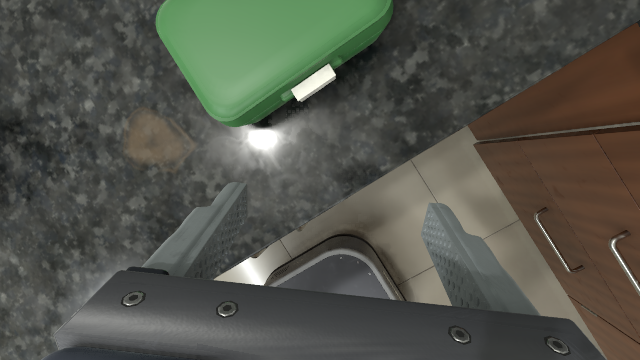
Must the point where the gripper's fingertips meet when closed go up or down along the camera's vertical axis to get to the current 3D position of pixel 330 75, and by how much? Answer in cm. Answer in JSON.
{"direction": "up", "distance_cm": 11.5}

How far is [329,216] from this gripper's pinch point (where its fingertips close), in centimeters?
106.6

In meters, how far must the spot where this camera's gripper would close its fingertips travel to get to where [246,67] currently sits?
0.189

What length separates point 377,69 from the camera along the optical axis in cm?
34.4

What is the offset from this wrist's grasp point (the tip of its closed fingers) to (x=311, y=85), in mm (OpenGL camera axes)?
(-16, 106, -134)

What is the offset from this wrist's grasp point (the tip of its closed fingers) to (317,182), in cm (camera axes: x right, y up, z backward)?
(-1.1, 1.3, -20.0)

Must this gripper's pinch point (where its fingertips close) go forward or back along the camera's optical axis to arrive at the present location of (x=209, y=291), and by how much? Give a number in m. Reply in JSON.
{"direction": "back", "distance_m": 0.091}

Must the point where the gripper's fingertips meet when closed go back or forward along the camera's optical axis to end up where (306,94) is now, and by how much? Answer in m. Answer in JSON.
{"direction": "forward", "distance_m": 0.136}

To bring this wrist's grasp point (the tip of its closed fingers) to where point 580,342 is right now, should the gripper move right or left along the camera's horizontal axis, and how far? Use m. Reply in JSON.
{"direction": "right", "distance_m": 0.049}

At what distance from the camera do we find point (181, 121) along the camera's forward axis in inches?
14.93

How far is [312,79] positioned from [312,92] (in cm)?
2.5

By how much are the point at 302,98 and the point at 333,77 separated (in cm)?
3.6

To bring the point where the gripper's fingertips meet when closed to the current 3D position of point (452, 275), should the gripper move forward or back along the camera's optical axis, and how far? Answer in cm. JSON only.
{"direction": "back", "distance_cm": 4.1}

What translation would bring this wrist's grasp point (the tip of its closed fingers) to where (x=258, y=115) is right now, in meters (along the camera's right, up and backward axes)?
(-0.072, 0.083, -0.160)

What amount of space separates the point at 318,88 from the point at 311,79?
0.024 metres

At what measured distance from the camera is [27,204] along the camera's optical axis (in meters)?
0.418

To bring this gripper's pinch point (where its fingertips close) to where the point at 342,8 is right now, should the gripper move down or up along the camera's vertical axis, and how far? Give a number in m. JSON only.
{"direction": "up", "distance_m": 0.166}

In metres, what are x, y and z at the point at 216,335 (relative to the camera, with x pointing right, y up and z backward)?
(-0.020, -0.031, -0.061)

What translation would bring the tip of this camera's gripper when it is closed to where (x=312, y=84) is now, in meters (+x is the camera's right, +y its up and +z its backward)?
(-0.015, 0.107, -0.134)

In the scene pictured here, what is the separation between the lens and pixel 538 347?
65 millimetres
